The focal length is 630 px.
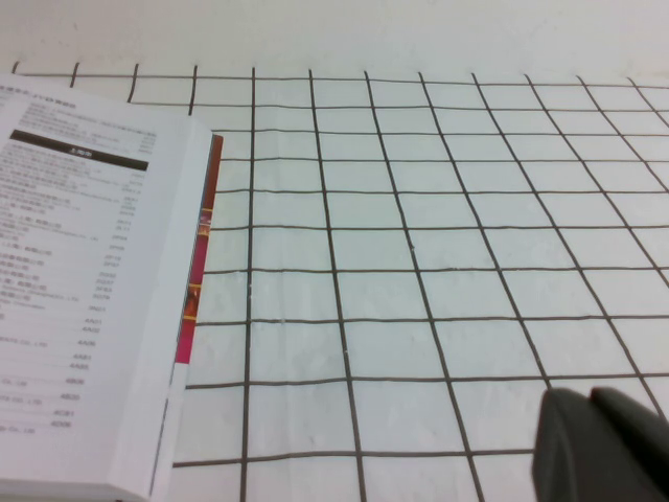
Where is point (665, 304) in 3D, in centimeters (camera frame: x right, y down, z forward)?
(19.1, 2.3, 36.7)

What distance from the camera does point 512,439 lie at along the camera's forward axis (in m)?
0.289

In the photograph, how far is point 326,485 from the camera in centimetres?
26.4

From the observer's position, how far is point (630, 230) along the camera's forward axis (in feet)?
1.374

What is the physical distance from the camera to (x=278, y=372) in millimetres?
305

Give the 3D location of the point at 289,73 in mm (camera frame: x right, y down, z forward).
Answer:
(-38, -165, 549)

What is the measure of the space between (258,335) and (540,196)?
0.232 m

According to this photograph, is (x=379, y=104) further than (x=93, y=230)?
Yes

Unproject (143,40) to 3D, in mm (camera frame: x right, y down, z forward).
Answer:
(-158, -188, 535)

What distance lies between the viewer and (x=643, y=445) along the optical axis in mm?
93

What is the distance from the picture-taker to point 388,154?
46.7cm

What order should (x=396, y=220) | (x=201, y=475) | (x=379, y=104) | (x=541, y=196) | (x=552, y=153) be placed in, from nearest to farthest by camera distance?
(x=201, y=475) → (x=396, y=220) → (x=541, y=196) → (x=552, y=153) → (x=379, y=104)

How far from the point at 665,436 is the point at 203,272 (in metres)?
0.288

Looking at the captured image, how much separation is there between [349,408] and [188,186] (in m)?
0.187

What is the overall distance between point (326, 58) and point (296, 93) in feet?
0.183

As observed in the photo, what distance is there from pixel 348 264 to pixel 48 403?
0.569ft

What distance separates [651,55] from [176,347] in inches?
20.30

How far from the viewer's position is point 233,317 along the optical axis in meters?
0.330

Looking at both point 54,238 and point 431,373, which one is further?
point 54,238

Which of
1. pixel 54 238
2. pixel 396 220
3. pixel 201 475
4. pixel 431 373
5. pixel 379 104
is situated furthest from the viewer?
pixel 379 104

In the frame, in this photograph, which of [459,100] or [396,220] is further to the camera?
[459,100]

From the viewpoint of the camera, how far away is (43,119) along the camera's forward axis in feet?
1.366

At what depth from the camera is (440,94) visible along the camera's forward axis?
543mm
